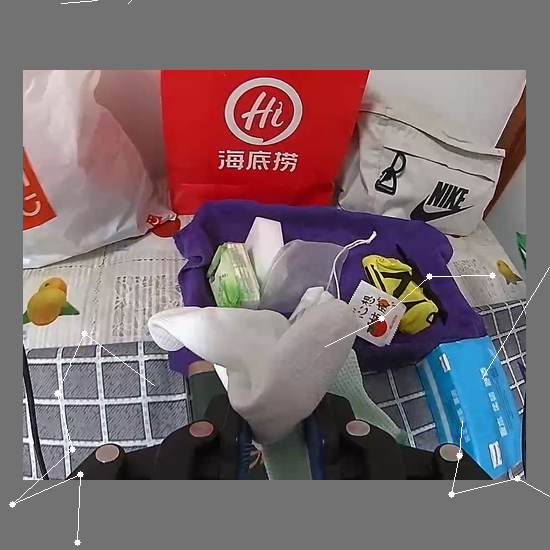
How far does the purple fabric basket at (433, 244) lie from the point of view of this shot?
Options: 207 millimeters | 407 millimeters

407 millimeters

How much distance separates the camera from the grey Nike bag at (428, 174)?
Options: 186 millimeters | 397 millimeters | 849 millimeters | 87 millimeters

397 millimeters

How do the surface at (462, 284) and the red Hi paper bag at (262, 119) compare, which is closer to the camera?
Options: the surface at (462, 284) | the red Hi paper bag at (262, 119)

the red Hi paper bag at (262, 119)

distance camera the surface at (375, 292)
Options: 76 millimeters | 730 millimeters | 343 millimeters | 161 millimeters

343 millimeters

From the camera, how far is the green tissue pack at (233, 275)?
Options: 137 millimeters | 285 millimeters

285 millimeters

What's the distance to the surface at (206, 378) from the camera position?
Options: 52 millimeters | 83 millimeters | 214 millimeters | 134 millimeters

214 millimeters

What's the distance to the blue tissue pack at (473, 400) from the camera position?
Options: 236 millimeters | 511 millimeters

236 millimeters

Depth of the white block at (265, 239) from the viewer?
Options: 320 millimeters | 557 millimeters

320 millimeters

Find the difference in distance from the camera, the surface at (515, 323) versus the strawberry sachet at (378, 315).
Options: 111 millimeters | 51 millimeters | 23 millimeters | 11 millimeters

51 millimeters

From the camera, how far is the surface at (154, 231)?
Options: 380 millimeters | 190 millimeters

380 millimeters

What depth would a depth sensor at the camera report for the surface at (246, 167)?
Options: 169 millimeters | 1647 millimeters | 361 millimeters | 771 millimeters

361 millimeters

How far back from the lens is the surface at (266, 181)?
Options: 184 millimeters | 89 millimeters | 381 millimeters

381 millimeters

